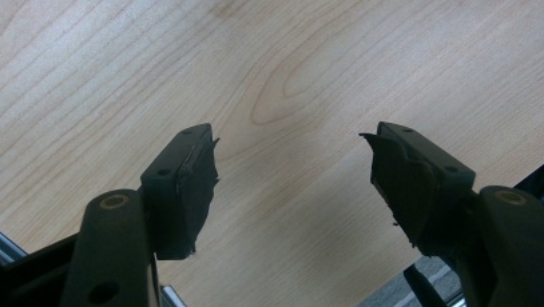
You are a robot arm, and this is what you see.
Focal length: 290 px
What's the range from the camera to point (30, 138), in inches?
6.0 inches

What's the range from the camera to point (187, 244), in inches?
3.1 inches

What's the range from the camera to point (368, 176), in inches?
6.6 inches

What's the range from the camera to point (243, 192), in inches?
6.5 inches

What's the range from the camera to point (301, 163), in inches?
6.4 inches

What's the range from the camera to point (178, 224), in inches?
3.0 inches

